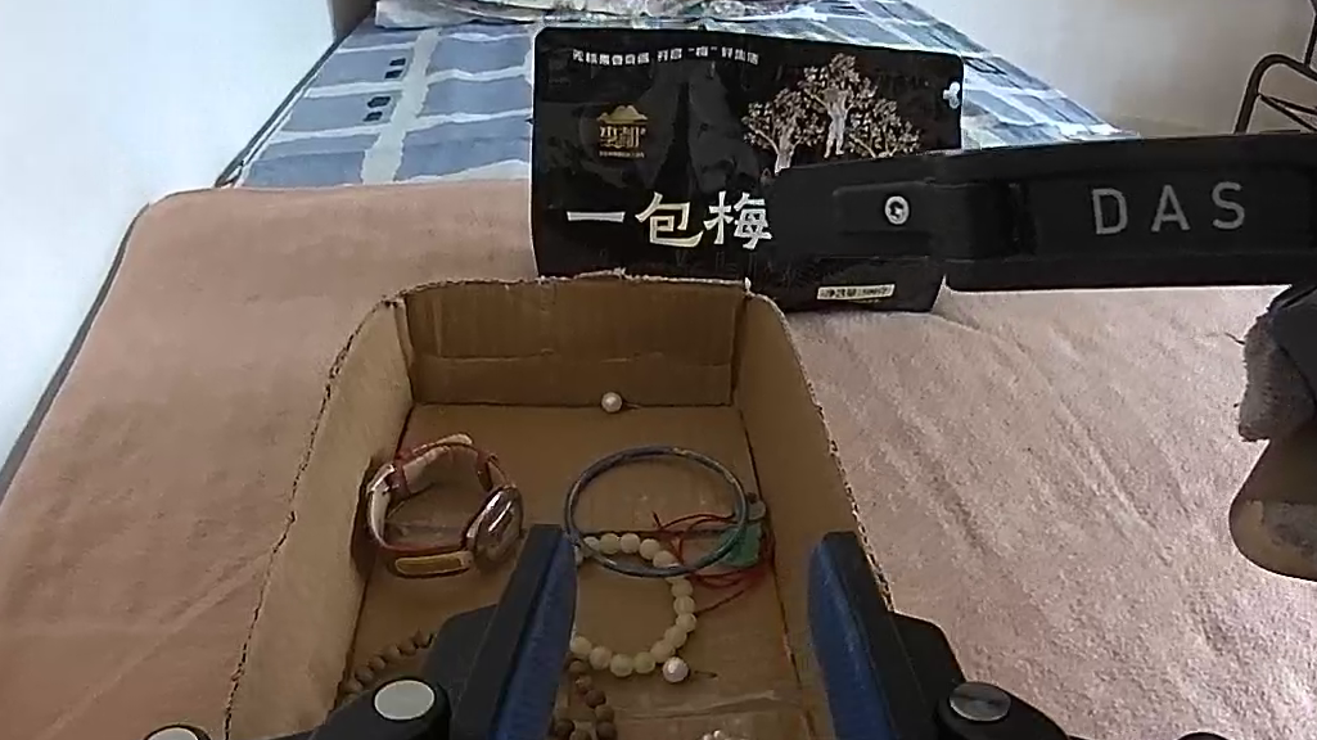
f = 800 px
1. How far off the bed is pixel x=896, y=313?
Approximately 0.000 m
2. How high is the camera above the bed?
Approximately 0.240 m
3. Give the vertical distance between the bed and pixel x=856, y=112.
Approximately 0.107 m
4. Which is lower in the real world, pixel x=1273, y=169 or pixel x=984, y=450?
Pixel x=984, y=450
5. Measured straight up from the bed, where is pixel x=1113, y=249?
Approximately 0.200 m
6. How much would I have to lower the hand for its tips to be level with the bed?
Approximately 0.135 m
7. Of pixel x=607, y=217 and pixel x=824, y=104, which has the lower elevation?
Pixel x=607, y=217
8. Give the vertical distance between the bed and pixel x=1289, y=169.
Approximately 0.219 m
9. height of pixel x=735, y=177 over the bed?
Approximately 0.070 m
